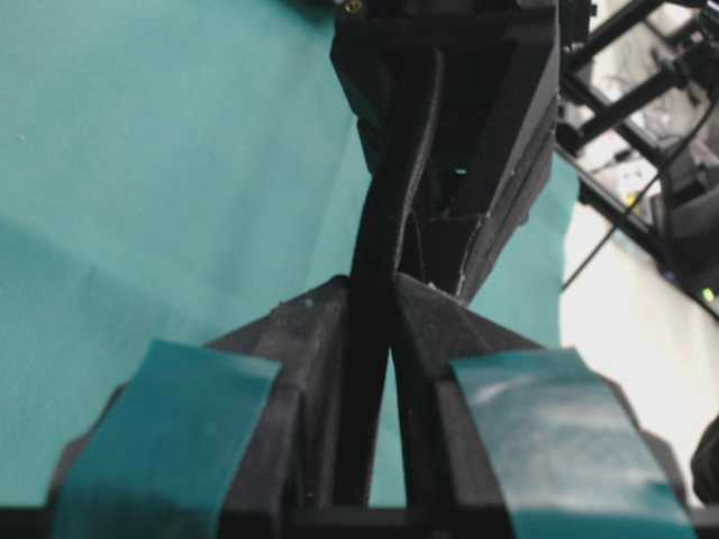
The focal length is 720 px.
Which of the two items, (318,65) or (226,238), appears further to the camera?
(318,65)

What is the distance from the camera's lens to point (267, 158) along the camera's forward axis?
46.7cm

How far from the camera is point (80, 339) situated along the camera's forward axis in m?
0.326

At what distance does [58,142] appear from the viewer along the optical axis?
371 mm

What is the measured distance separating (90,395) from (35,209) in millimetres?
96

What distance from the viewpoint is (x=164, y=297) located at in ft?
1.198

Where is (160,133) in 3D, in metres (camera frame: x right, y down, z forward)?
(-0.110, -0.077, 0.419)

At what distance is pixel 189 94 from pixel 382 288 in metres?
0.343

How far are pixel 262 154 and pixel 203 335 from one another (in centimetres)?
14.6

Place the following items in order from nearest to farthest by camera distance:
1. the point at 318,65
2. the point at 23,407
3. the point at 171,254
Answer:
1. the point at 23,407
2. the point at 171,254
3. the point at 318,65

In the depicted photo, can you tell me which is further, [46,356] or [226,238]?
[226,238]

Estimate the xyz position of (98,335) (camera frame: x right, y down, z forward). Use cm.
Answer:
(-11.7, 3.3, 33.3)

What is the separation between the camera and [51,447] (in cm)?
29.6

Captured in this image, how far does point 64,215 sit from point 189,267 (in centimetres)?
6.8

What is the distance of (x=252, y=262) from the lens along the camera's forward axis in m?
0.414

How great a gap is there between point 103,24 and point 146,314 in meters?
0.195

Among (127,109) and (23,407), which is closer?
(23,407)

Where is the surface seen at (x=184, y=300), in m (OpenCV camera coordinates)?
(-0.085, 0.018, 0.372)

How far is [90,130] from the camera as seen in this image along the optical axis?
0.388m

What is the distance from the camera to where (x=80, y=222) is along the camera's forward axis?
0.356 m

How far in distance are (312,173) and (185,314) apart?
16.0 centimetres

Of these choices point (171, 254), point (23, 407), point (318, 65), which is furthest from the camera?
point (318, 65)

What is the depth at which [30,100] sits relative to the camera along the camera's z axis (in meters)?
0.373
